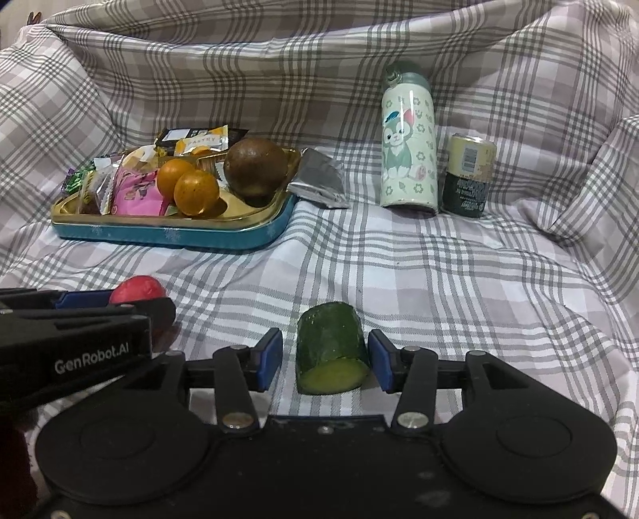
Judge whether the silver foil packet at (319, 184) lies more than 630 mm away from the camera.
No.
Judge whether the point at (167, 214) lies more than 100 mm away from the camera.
Yes.
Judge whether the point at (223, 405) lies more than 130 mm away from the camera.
No.
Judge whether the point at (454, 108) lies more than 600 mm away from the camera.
No.
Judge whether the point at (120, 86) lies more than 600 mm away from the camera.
No.
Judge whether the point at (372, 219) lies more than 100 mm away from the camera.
Yes.
